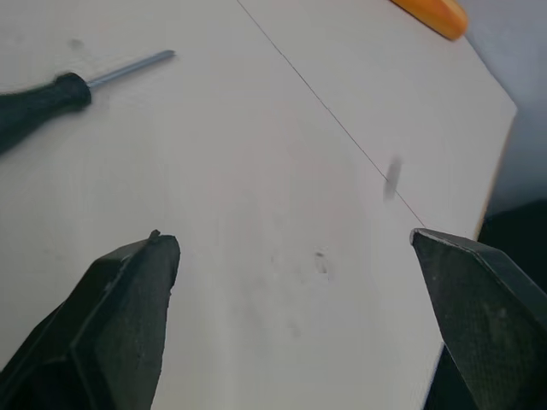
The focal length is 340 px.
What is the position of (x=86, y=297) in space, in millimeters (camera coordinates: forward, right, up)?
(61, -34, -16)

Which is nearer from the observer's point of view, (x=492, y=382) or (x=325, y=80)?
(x=492, y=382)

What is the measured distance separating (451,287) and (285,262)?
14.9cm

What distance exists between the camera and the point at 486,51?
528mm

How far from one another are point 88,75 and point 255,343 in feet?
0.60

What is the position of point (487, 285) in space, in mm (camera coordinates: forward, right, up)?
(67, 43, -16)

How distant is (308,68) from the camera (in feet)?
1.01

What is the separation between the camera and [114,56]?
0.676ft

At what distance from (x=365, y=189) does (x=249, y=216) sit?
12.1 centimetres

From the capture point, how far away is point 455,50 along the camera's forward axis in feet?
1.64

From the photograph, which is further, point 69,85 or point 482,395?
point 69,85

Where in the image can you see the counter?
(256,153)

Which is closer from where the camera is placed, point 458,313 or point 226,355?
point 458,313

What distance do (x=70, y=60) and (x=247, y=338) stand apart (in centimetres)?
19.0

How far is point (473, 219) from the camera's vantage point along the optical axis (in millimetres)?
369

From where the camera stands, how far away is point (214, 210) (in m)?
0.21

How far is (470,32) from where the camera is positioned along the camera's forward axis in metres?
0.53

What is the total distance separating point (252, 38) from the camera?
283 mm
